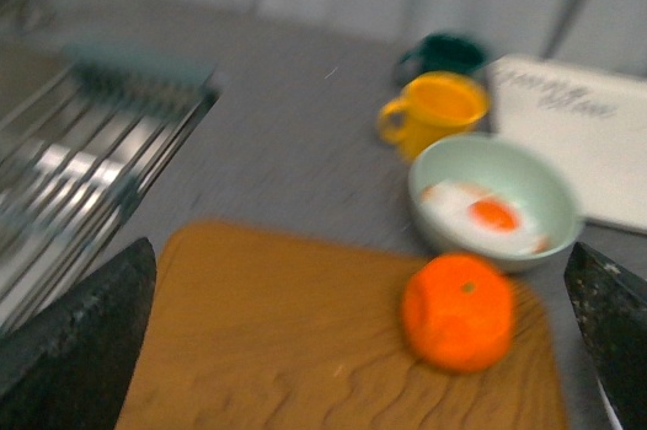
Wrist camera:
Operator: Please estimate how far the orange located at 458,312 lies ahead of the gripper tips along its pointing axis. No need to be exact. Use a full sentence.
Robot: Ignoring sideways offset, the orange located at 458,312 is ahead of the fingertips along the approach axis by 14 cm.
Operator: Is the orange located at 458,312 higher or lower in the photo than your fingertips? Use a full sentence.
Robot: The orange located at 458,312 is lower in the photo.
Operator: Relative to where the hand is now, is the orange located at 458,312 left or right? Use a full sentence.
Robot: In this image, the orange located at 458,312 sits on the gripper's right.
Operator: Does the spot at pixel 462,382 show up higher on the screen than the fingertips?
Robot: No.
